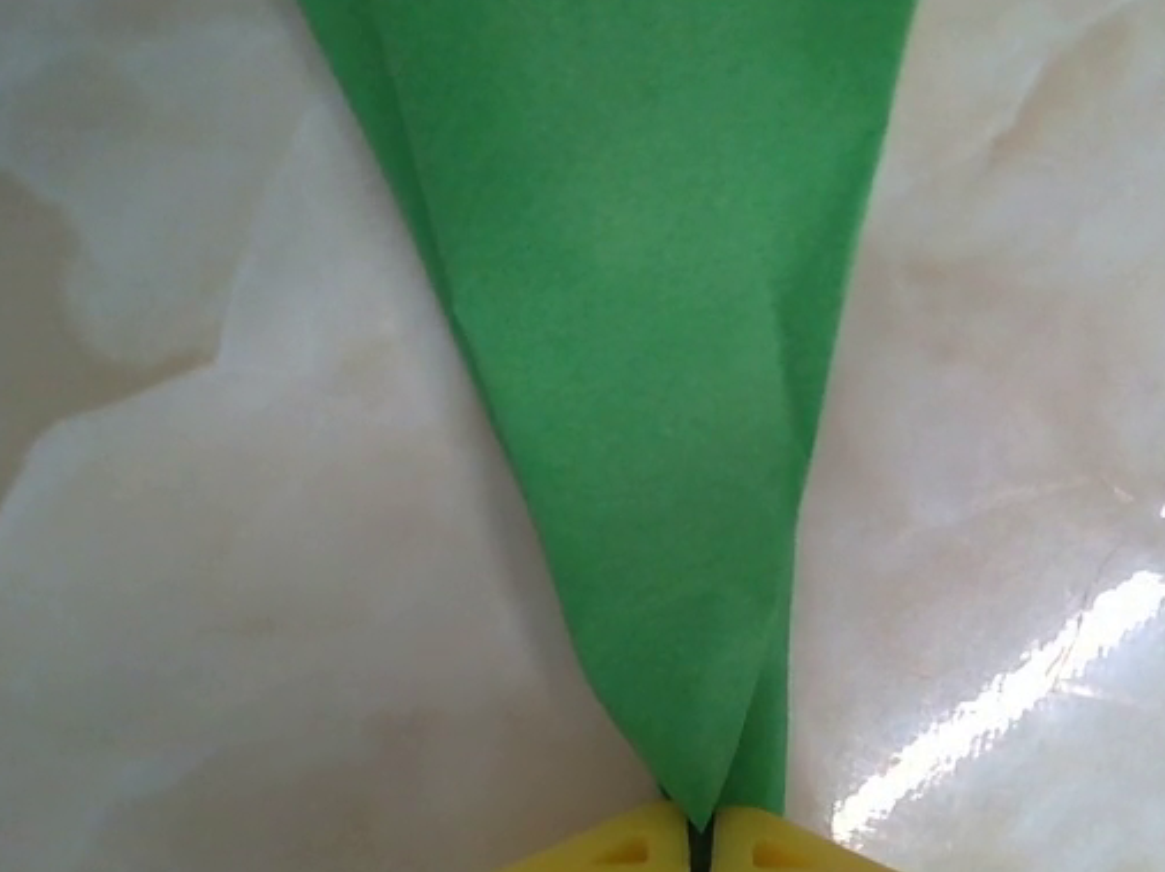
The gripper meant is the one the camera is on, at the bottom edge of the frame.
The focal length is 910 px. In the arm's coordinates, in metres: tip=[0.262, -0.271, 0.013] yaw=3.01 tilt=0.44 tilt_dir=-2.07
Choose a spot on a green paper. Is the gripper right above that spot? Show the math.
Green paper: at (627, 150)
Where the gripper would land: (701, 848)
Offset right in the picture ≈ -0.007 m
Offset up in the picture ≈ 0.072 m
Picture right, in the arm's axes = (cos(yaw), sin(yaw)) = (cos(3.01), sin(3.01)) = (-0.991, 0.131)
Picture up, in the arm's axes = (-sin(yaw), cos(yaw)) = (-0.131, -0.991)
Move = offset right × picture right + offset up × picture up = -0.007 × (-0.991, 0.131) + 0.072 × (-0.131, -0.991) = (-0.002, -0.072) m
New position = tip + move = (0.262, -0.271) + (-0.002, -0.072) = (0.260, -0.343) m
Length of the move = √((-0.002)² + (-0.072)²) = 0.072 m
Lined up (within 0.02 m)? 0.072 ≥ 0.02, so no
